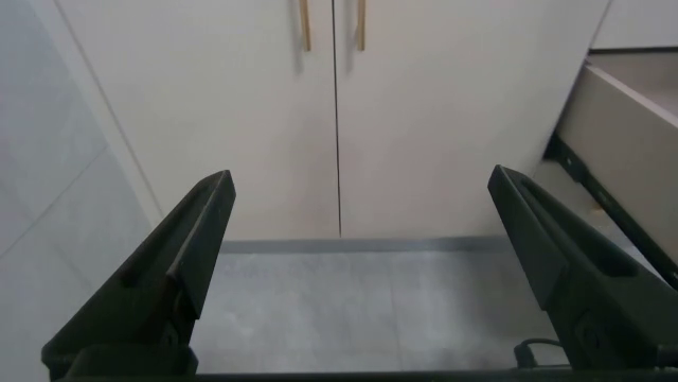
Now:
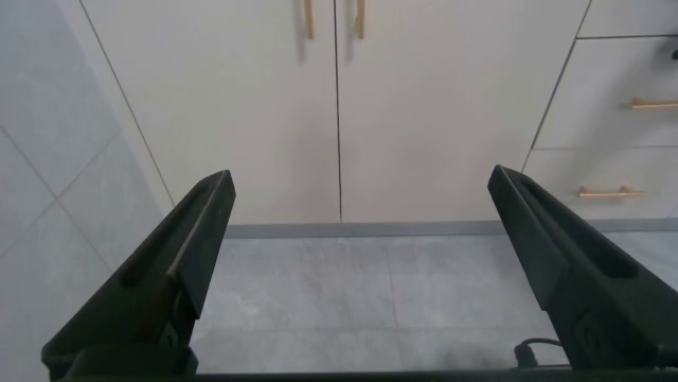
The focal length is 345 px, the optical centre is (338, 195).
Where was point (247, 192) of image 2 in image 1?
[242, 207]
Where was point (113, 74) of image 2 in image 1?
[99, 87]
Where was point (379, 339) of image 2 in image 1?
[381, 361]
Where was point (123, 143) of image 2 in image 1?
[110, 158]
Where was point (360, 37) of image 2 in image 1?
[360, 49]
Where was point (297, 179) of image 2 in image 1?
[294, 194]
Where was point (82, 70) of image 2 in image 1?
[64, 83]
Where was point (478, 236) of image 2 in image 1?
[482, 249]
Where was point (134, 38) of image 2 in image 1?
[119, 49]
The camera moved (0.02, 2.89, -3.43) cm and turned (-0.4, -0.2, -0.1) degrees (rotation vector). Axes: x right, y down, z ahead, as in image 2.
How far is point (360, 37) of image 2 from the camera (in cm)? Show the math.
Match in image 1: (360, 49)
Lens distortion: small
With the camera's turn undone = (360, 49) rotated by (0.4, 0.2, 0.1) degrees = (362, 46)
Disparity in y = 46 - 37 = 9 px, too small to triangulate
Depth by eye ~ 55.3 cm
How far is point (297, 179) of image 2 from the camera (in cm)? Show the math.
Match in image 1: (294, 194)
Lens distortion: small
With the camera's turn undone = (294, 194) rotated by (0.4, 0.2, 0.1) degrees = (295, 192)
Disparity in y = 192 - 179 = 13 px
Pixels from centre = 192 - 195 = -3 px
Depth = (focal length * move down - pixels from centre * move ahead) / disparity = (345 * 2.89 - (-3) * (-3.43)) / 13 = (997.05 - 10.29) / 13 = 986.76 / 13 = 75.9 cm
